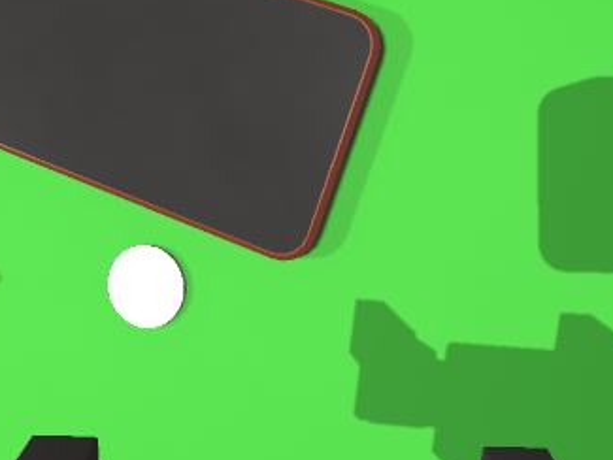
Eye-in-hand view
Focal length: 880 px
Question: The coin seen at [148, 285] — depth? (Unit: inches)
Answer: It's 10.0 in away.

Question: So how far away from us is the phone seen at [136, 68] in this picture? (Unit: inches)
Answer: It's 9.6 in away.

Question: How far do you reckon the coin seen at [148, 285] is from the phone seen at [136, 68]? (Unit: inches)
Answer: The distance is about 2.4 in.

Question: depth from camera for point [519, 42]
(Unit: inches)
Answer: Point [519, 42] sits about 8.7 in away.

